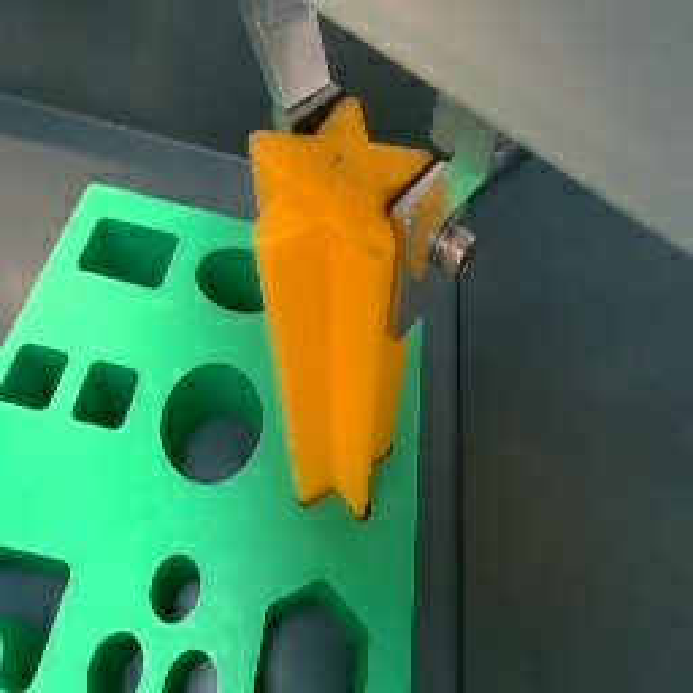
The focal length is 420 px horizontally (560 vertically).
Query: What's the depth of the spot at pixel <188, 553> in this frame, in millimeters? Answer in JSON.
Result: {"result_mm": 195}
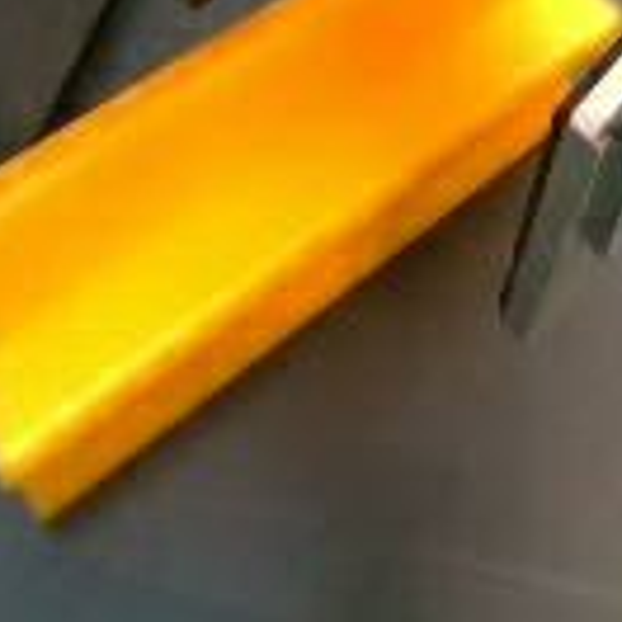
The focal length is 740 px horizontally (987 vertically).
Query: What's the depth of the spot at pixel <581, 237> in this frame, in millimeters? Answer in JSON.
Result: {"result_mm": 110}
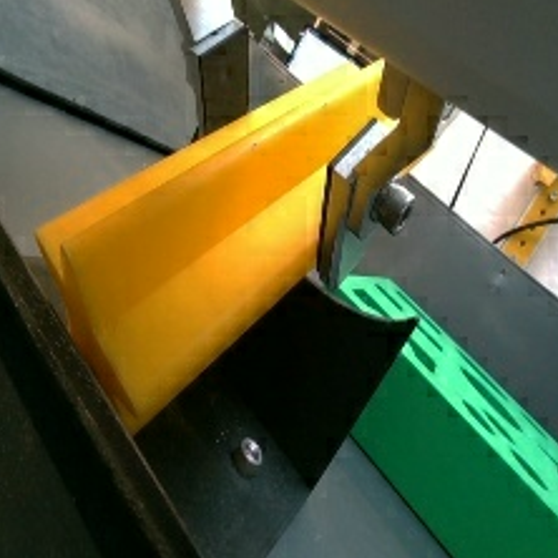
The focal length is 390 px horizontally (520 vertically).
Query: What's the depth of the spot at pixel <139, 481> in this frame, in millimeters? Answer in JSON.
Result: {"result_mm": 77}
